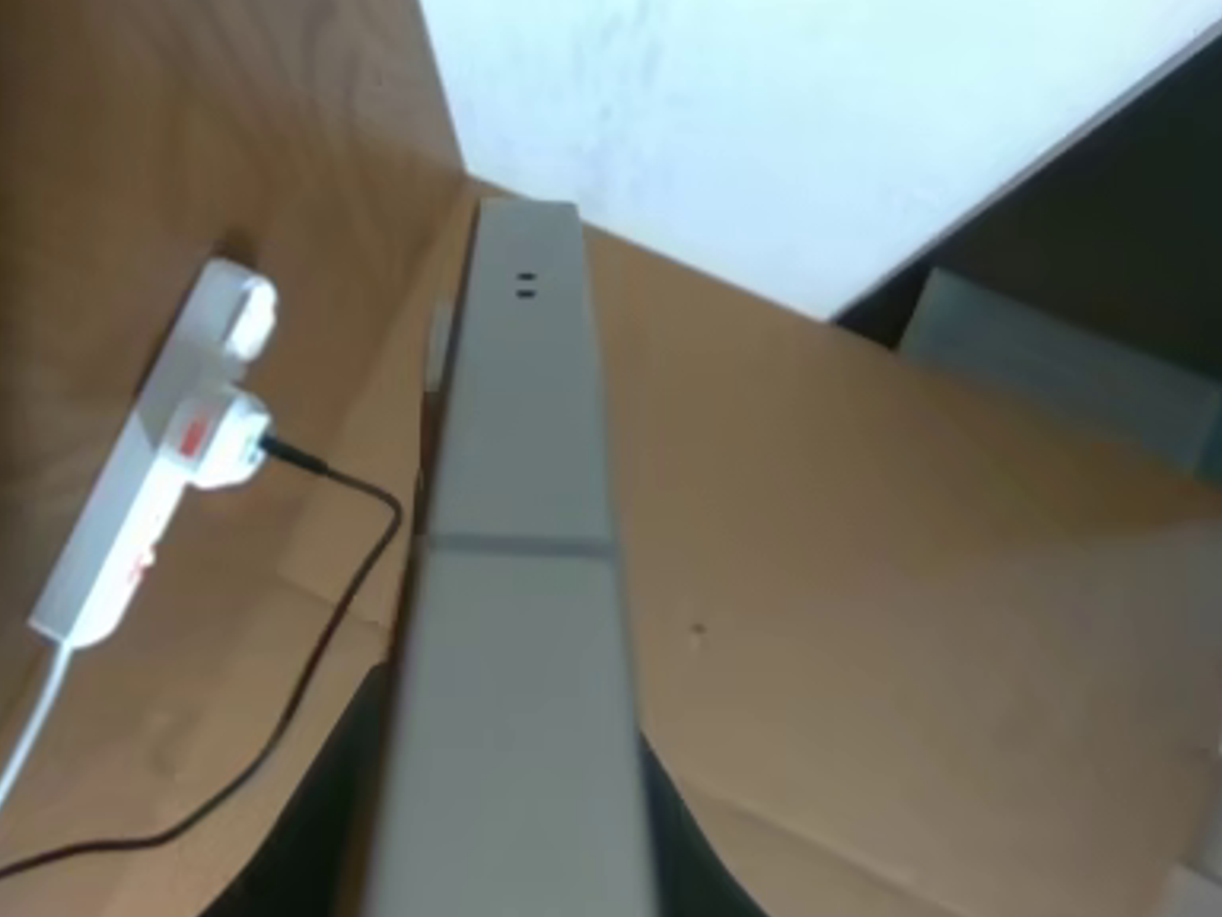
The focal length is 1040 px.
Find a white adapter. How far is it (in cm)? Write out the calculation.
Location: (195, 431)
Opposite edges: (91, 645), (272, 283)
Size in pixels = √((272 − 91)² + (645 − 283)²) = 405 px
Actual size ≈ 20.9 cm
Depth = focal length × actual size / size in pixels = 1040 × 20.9 / 405 = 53.7 cm
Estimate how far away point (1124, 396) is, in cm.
87.9
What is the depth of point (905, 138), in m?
0.550
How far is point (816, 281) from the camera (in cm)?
83.8
